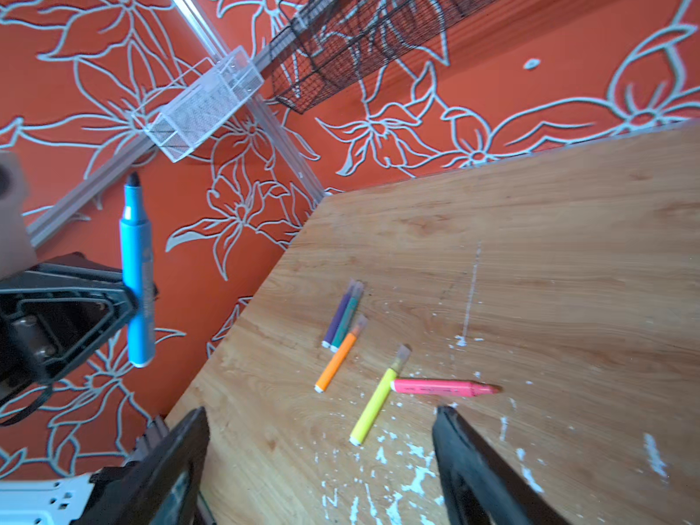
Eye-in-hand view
If a person looks straight into the lens, is the blue pen located at (x=137, y=243) on their right side relative to the pink pen located at (x=434, y=387)?
=> yes
Going to the orange pen located at (x=352, y=334) after the blue pen located at (x=137, y=243), would the gripper head right or left?
=> right
If the blue pen located at (x=137, y=243) and the pink pen located at (x=434, y=387) swapped places, would the blue pen located at (x=137, y=243) end up closer to the camera than it is now?
=> no
Relative to the gripper in the camera image, which side does the pink pen located at (x=434, y=387) occupy, right or left?
=> right
